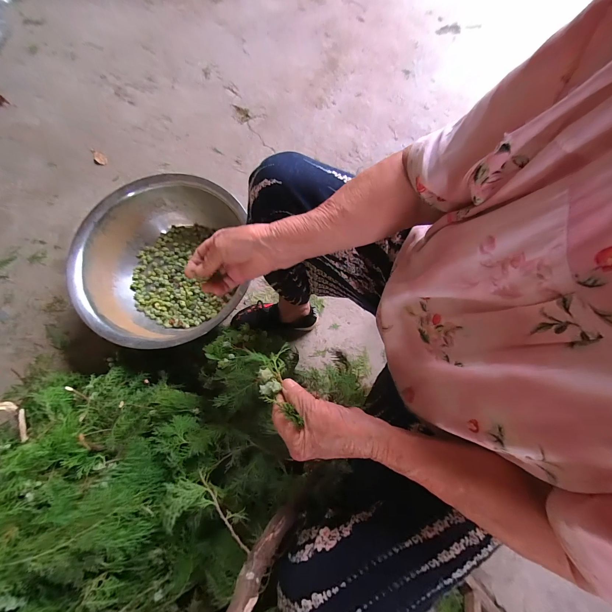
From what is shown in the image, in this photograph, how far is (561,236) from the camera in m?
0.180

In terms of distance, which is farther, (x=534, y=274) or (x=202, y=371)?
(x=202, y=371)

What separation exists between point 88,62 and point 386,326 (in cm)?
142.7

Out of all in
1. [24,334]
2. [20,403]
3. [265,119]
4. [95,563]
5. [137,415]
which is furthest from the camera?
[265,119]

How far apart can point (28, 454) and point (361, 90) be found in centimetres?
130.2

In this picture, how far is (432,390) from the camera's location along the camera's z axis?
0.299 meters

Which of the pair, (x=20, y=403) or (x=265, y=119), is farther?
(x=265, y=119)

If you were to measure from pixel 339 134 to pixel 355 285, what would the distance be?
717mm

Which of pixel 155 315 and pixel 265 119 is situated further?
pixel 265 119

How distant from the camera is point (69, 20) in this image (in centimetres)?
102.8

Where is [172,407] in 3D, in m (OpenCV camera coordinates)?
(-0.276, 0.210, 0.560)

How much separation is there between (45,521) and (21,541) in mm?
29

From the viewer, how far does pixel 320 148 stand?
88.9 centimetres

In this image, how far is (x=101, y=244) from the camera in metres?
0.720

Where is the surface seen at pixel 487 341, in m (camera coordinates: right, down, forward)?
(0.155, 0.031, 0.231)

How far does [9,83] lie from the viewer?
957mm

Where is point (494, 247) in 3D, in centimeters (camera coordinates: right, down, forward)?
(14.8, -4.6, 21.2)

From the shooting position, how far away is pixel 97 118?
935 millimetres

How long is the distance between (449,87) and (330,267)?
3.368 feet

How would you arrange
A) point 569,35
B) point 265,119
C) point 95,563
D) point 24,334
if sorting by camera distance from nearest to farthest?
point 569,35 < point 95,563 < point 24,334 < point 265,119

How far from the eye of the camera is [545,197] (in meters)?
0.184

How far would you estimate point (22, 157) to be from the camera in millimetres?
882

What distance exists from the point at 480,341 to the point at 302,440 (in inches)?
7.61
